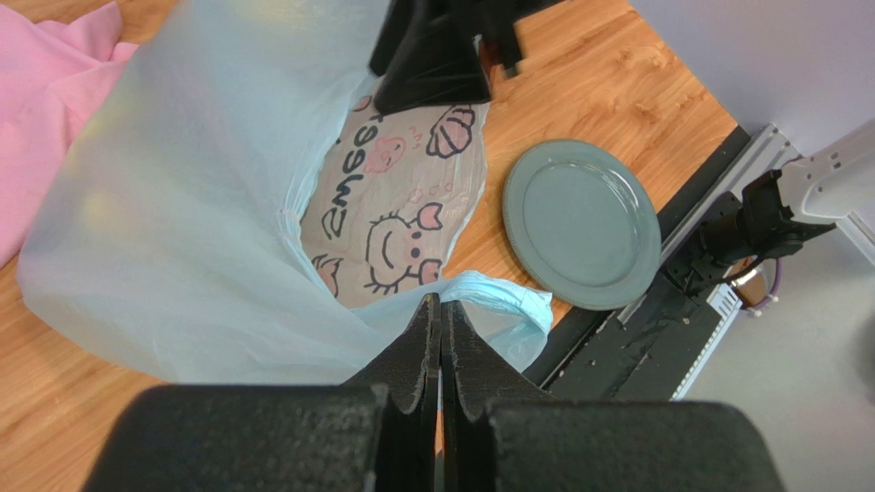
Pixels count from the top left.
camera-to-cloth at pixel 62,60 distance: 15.8in
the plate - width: 8.6in
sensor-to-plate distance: 21.6in
